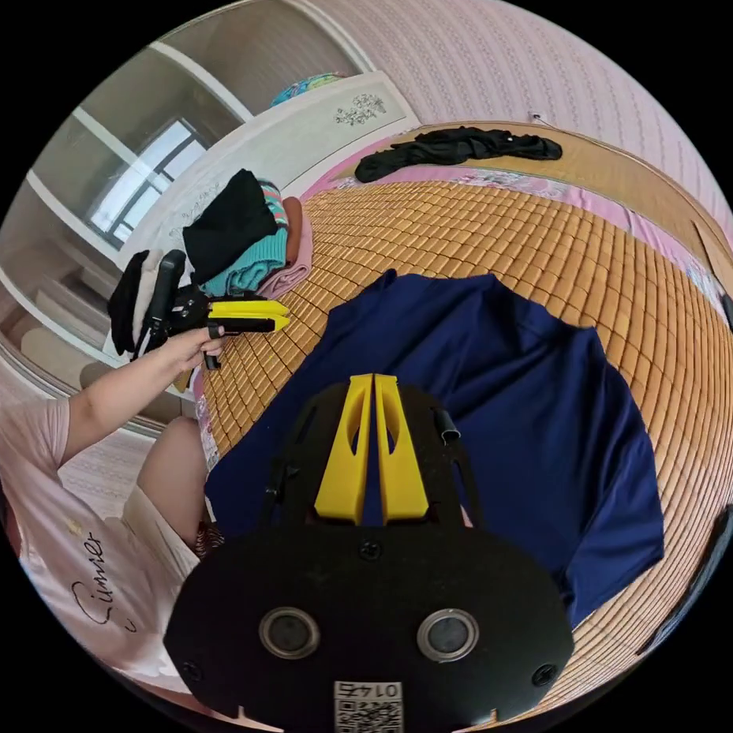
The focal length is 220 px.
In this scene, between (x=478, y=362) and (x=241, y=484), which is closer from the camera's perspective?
(x=478, y=362)

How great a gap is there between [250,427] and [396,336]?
30.4cm

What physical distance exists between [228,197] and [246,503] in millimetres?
625

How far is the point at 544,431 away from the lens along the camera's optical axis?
0.572 feet

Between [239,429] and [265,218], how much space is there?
44.3 cm

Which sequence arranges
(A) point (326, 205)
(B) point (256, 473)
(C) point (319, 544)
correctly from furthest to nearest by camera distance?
1. (A) point (326, 205)
2. (B) point (256, 473)
3. (C) point (319, 544)

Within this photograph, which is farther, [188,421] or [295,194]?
[295,194]

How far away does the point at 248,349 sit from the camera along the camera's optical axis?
47.3 cm

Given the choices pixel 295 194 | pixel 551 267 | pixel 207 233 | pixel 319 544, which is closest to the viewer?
pixel 319 544

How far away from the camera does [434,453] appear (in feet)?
0.236

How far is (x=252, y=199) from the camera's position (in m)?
0.370

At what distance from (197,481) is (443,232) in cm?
80.6

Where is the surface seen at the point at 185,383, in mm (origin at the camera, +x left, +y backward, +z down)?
(609, -598, 50)

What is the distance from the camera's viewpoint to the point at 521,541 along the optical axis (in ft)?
0.452

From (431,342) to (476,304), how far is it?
0.081m

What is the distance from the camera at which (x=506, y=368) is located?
8.53 inches

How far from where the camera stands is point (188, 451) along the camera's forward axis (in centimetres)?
44.7

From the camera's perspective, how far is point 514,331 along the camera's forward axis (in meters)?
0.228

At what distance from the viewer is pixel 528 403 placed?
193 millimetres

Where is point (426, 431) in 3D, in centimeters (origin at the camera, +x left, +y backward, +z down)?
(-2.3, -8.0, 2.5)

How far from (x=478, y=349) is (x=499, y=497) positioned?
0.166m

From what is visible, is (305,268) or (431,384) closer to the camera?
(431,384)

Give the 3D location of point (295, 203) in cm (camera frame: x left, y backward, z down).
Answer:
(20.0, -50.7, -45.5)
